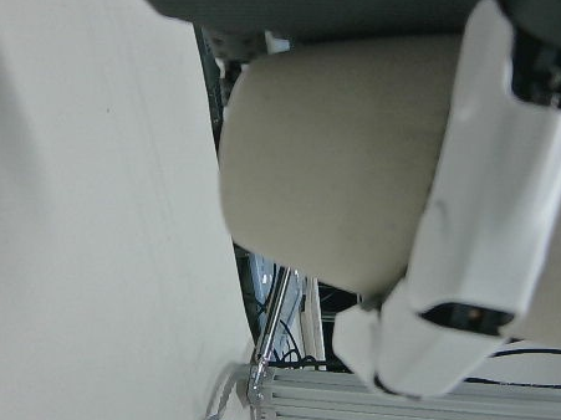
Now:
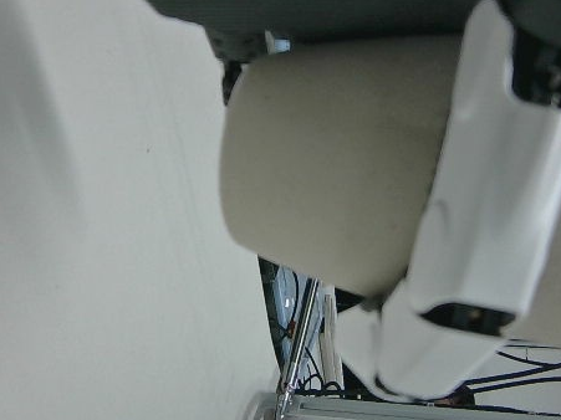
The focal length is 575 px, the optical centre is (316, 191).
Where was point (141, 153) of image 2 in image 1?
[100, 112]
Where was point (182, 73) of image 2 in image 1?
[145, 35]
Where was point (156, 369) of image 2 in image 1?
[118, 333]
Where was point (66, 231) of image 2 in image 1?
[17, 186]
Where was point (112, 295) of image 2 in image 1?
[69, 254]
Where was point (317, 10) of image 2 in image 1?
on the gripper
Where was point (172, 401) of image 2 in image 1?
[136, 366]
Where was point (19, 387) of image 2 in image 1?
out of view
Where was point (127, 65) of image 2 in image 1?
[84, 20]
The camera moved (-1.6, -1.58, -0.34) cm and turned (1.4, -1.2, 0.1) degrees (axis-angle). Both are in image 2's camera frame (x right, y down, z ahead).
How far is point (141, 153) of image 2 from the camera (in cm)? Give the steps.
Match in image 1: (100, 112)
Lens distortion: small
With the camera's turn undone = (100, 112) rotated by (-1.4, 1.2, -0.1) degrees = (114, 127)
Disparity in x = 114 - 141 = -27 px
Pixels from centre = 114 - 316 = -202 px
Depth = (focal length * move right - pixels from centre * move ahead) / disparity = (575 * (-1.6) - (-202) * (-0.34)) / (-27) = (-920 - 68.68) / (-27) = -988.68 / (-27) = 36.6 cm
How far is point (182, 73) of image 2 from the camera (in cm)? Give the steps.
Match in image 1: (145, 35)
Lens distortion: small
With the camera's turn undone = (145, 35) rotated by (-1.4, 1.2, -0.1) degrees = (159, 51)
Disparity in x = 159 - 182 = -23 px
Pixels from centre = 159 - 316 = -157 px
Depth = (focal length * move right - pixels from centre * move ahead) / disparity = (575 * (-1.6) - (-157) * (-0.34)) / (-23) = (-920 - 53.38) / (-23) = -973.38 / (-23) = 42.3 cm
